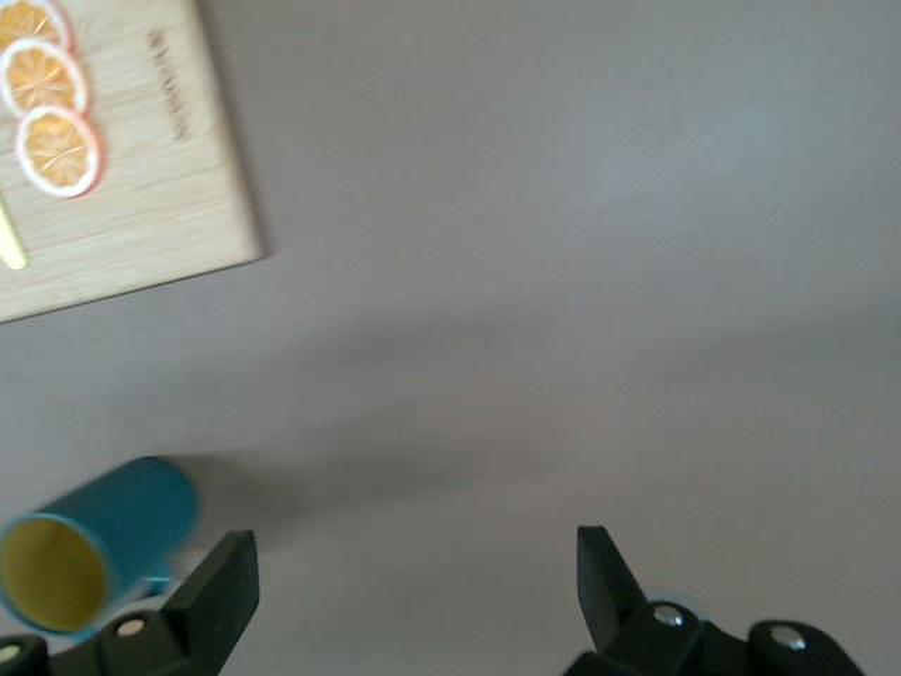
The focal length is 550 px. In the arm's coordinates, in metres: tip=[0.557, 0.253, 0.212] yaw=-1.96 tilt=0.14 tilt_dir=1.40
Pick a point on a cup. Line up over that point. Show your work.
Cup: pixel (76, 556)
Going straight down, the gripper lands at: (478, 379)
Offset right in the image ≈ -0.275 m
Offset up in the image ≈ -0.116 m
Image right, in the arm's axes = (cos(yaw), sin(yaw)) = (cos(-1.96), sin(-1.96)) = (-0.379, -0.925)
Image up, in the arm's axes = (-sin(yaw), cos(yaw)) = (0.925, -0.379)
Move = offset right × image right + offset up × image up = -0.275 × (-0.379, -0.925) + (-0.116) × (0.925, -0.379) = (-0.003, 0.298) m
New position = tip + move = (0.557, 0.253) + (-0.003, 0.298) = (0.554, 0.551) m
Length of the move = √((-0.003)² + 0.298²) = 0.298 m
Lined up already (within 0.02 m)? 0.298 ≥ 0.02, so no
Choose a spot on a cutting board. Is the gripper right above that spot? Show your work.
Cutting board: pixel (164, 217)
Going straight down, the gripper lands at: (478, 379)
Offset right in the image ≈ -0.213 m
Offset up in the image ≈ 0.115 m
Image right, in the arm's axes = (cos(yaw), sin(yaw)) = (cos(-1.96), sin(-1.96)) = (-0.379, -0.925)
Image up, in the arm's axes = (-sin(yaw), cos(yaw)) = (0.925, -0.379)
Move = offset right × image right + offset up × image up = -0.213 × (-0.379, -0.925) + 0.115 × (0.925, -0.379) = (0.187, 0.153) m
New position = tip + move = (0.557, 0.253) + (0.187, 0.153) = (0.744, 0.406) m
Length of the move = √(0.187² + 0.153²) = 0.242 m
Lined up (within 0.02 m)? 0.242 ≥ 0.02, so no
